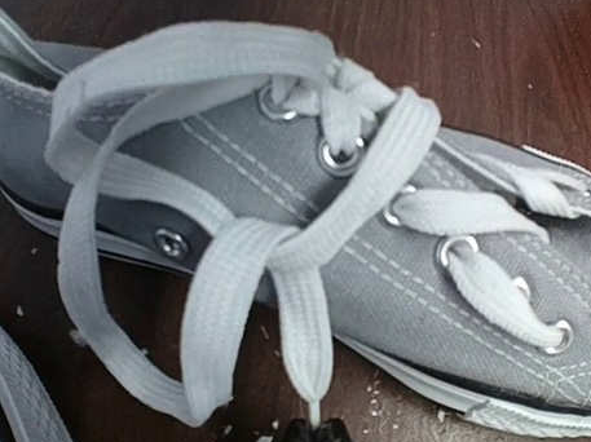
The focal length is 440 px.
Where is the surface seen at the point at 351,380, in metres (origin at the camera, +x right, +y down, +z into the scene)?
(0.017, 0.048, 0.124)

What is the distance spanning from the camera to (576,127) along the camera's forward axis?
0.17 m

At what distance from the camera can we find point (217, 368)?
0.08 meters

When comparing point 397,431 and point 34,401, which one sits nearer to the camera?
point 34,401

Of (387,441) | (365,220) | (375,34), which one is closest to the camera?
(365,220)

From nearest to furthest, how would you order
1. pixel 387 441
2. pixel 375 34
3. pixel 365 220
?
pixel 365 220, pixel 387 441, pixel 375 34

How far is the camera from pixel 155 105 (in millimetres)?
76

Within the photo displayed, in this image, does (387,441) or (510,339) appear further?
(387,441)

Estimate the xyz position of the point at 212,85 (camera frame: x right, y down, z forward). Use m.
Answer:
(-0.015, -0.025, 0.077)

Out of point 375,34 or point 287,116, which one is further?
point 375,34

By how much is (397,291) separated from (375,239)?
12 millimetres

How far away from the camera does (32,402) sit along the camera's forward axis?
9.5 centimetres

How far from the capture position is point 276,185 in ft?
0.28

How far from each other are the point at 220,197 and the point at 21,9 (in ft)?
0.63

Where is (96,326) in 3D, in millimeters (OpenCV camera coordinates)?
(-43, 23, 86)

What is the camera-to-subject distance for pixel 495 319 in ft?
0.27

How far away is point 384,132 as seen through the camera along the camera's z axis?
82mm

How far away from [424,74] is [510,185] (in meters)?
0.10

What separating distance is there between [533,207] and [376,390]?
71mm

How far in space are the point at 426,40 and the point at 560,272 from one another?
0.438 feet

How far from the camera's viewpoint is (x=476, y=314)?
0.283 feet

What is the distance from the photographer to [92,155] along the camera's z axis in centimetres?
7.8
